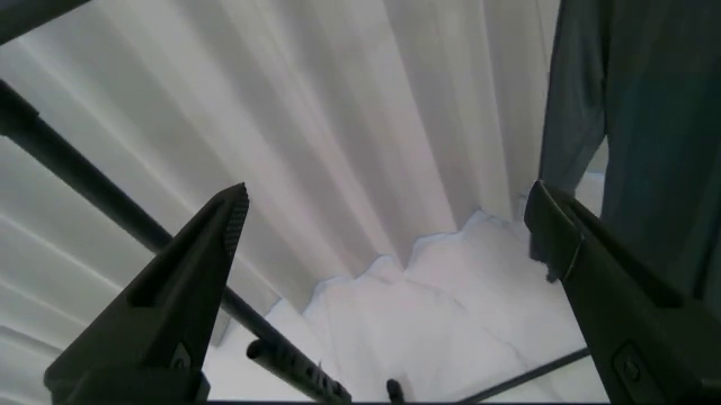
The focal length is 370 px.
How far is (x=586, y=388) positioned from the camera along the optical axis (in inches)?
35.35

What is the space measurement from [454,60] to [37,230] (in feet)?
3.761

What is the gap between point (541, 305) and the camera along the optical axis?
1.072 metres

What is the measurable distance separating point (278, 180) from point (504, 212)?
2.544 ft

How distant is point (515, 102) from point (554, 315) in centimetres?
62.2

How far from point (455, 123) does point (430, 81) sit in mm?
172

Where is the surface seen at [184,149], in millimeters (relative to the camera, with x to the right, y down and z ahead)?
(-428, -137, 899)

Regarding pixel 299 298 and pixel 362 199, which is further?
pixel 299 298

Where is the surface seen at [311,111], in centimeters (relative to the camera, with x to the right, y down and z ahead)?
(-11.4, -22.9, 90.4)

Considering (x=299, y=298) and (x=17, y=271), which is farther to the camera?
(x=299, y=298)

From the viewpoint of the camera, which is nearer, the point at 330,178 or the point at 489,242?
the point at 330,178

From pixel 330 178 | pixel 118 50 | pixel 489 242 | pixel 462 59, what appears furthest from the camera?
pixel 489 242

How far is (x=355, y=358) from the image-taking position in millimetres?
1170

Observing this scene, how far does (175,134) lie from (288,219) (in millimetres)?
424

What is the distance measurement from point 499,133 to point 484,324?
0.568 metres

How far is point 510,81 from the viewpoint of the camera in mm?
998

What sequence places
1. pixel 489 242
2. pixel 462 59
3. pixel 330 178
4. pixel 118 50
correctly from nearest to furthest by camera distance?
pixel 118 50 → pixel 462 59 → pixel 330 178 → pixel 489 242

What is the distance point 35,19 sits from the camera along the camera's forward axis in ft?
0.854

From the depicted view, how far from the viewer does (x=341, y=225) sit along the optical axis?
121.4cm

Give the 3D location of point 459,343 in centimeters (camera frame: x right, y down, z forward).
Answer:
(30.1, 41.5, 108.6)

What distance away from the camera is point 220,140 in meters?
0.918

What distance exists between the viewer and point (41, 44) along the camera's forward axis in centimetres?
67.0

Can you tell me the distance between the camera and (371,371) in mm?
1124
